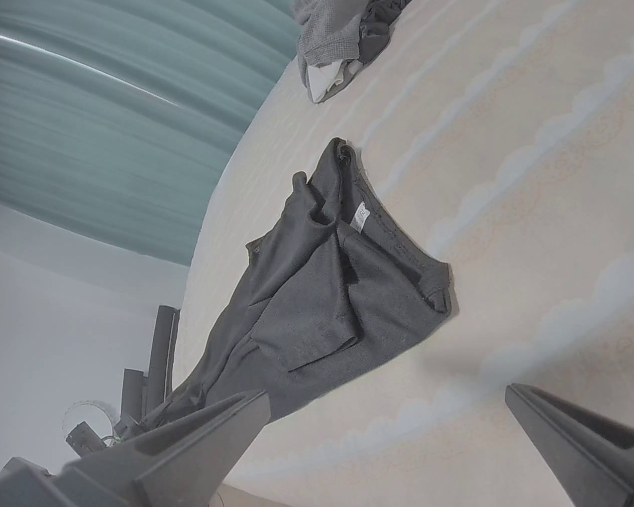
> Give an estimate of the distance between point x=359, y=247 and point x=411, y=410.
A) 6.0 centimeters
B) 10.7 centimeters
B
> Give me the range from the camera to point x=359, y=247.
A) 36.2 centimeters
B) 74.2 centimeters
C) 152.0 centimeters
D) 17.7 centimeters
D
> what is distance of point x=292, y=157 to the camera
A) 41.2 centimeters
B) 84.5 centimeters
A
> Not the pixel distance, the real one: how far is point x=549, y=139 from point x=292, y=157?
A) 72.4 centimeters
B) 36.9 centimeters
B
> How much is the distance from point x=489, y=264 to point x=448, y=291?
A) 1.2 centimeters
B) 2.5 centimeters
B
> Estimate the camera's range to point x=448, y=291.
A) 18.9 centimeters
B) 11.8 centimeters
B
